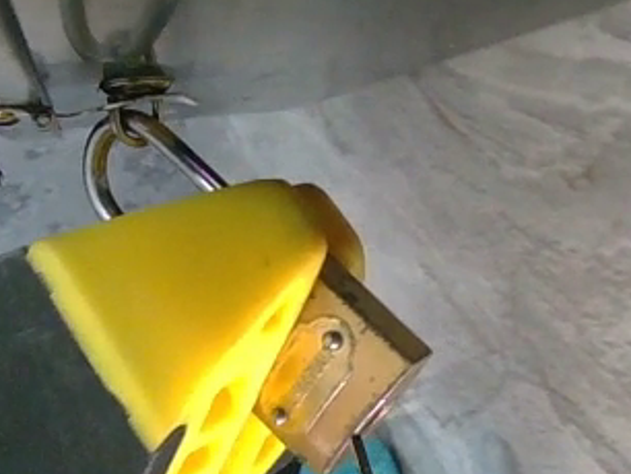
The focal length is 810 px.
[request] What's the camera's distance to the spot at [399, 170]? Round it.
[reply] 10 in, roughly.
[request] Judging by depth only, is the spot at [31, 258] nearer to the viewer than the spot at [409, 417]?
[reply] Yep.
[request] Give me the range from the camera to the spot at [617, 415]. Round it.
[reply] Somewhere near 6 in.
[request] Camera distance of the spot at [572, 122]? Round it.
[reply] 6 in from the camera.
[request] Compare the depth of the spot at [405, 202] and the spot at [613, 415]. Which is farther?
[reply] The spot at [405, 202], it's more distant.
[request] Tell me the distance between the spot at [399, 170] and the spot at [409, 417]. Round it.
[reply] approx 4 in
[request] What is the Euclidean distance between the spot at [31, 258] and the spot at [613, 415]? Round it.
[reply] Around 5 in.
